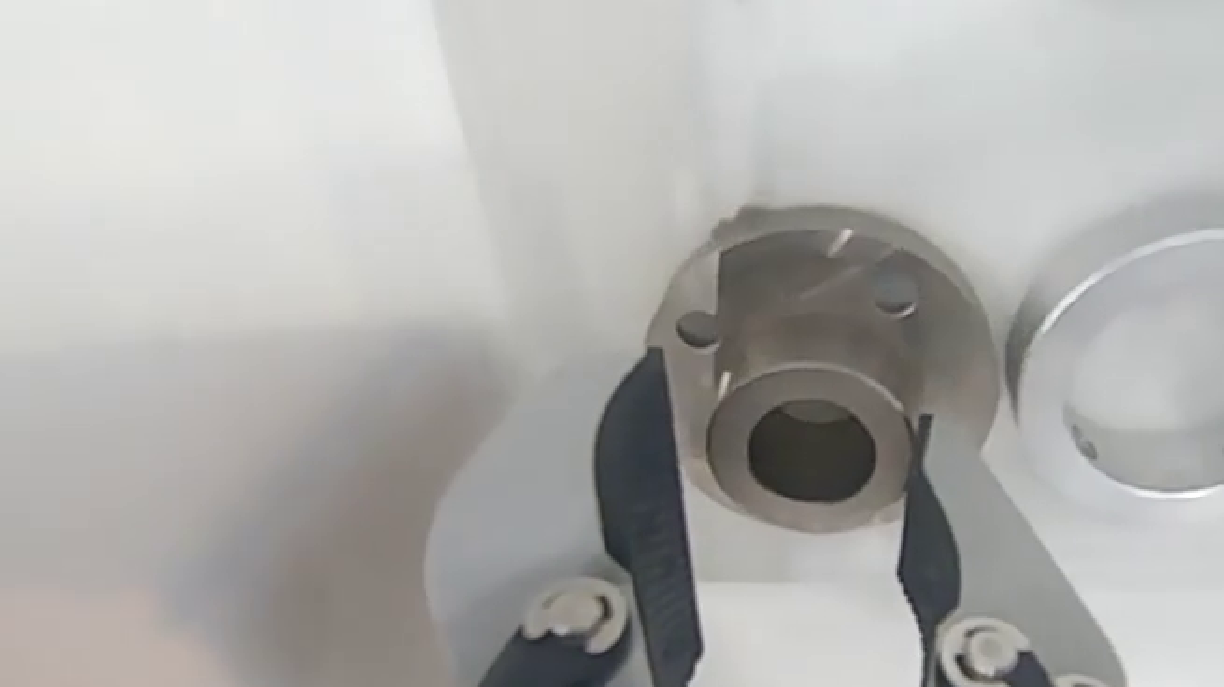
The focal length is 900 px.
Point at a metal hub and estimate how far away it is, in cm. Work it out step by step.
Position in the image: (821, 357)
Edges: (780, 208), (874, 523)
Apparent size = sqrt((874 - 780)^2 + (523 - 208)^2) = 329 px
Physical size: about 4.9 cm
Distance = focal length * physical size / apparent size = 900 * 4.9 / 329 = 13.4 cm
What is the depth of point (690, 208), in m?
0.133
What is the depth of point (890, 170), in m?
0.127
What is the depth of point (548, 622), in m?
0.094
